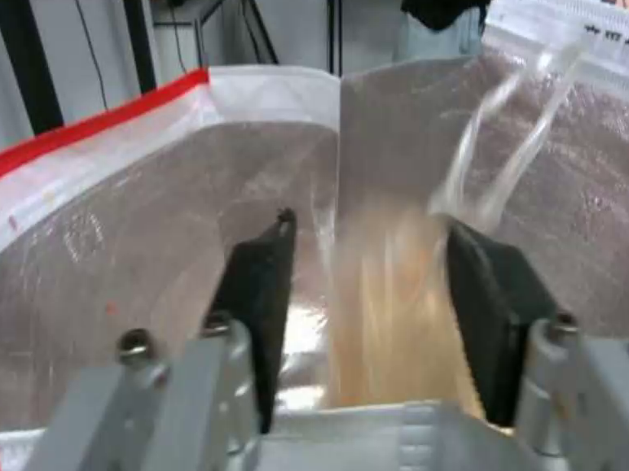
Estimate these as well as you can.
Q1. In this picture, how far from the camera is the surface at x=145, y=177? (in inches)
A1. approx. 9.9 in

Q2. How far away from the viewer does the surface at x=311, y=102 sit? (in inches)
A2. approx. 10.6 in

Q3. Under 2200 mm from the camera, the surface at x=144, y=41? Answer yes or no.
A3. yes

